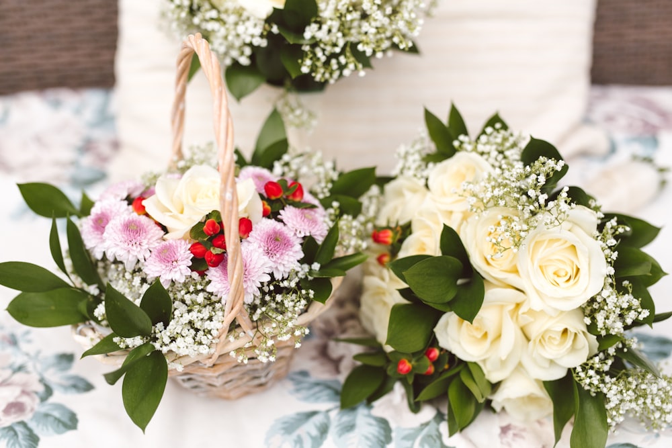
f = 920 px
[INFO] the green leaf at 48,307 depth value (metres): 0.747
[INFO] the woven basket handle depth value (metres): 0.677
[INFO] the wicker basket depth value (metres): 0.691
